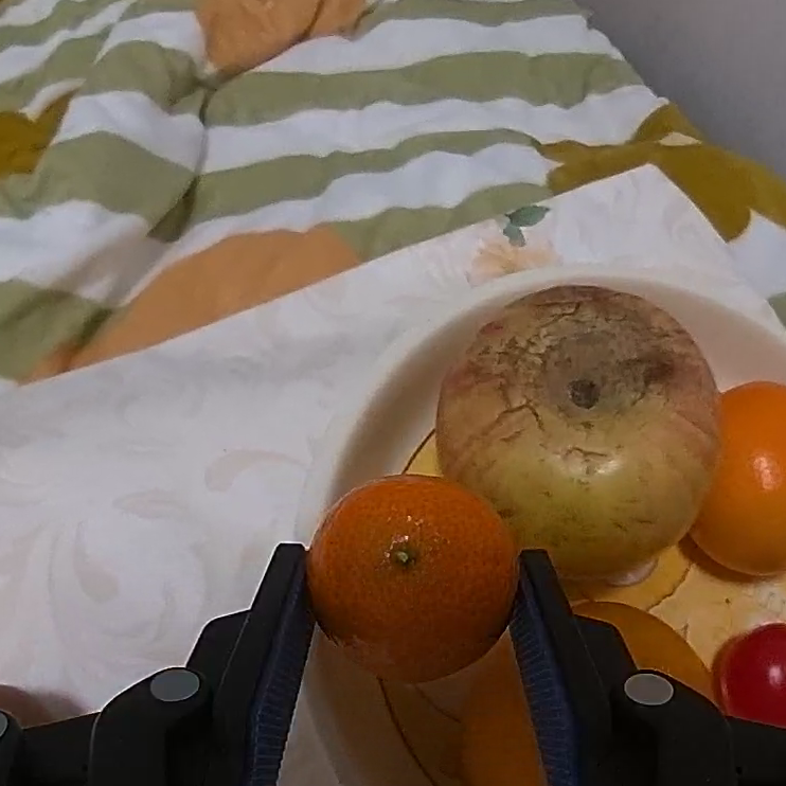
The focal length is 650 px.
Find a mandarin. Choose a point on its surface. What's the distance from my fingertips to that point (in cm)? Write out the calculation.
Where the fingertips would meet: at (414, 567), depth ≈ 13.1 cm
Mandarin: at (409, 560), depth ≈ 9.7 cm
Forward = object depth − fingertip depth = 9.7 − 13.1 = -3.4 cm
Right of the fingertips ≈ -0.1 cm
Down from the fingertips ≈ -1.0 cm
Distance = √(forward² + right² + down²) = √((-3.4)² + (-0.1)² + (-1.0)²) = 3.5 cm
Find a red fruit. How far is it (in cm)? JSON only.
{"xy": [768, 670], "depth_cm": 14.3}
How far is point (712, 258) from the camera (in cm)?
24.2
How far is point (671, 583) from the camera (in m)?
0.178
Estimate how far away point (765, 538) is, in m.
0.154
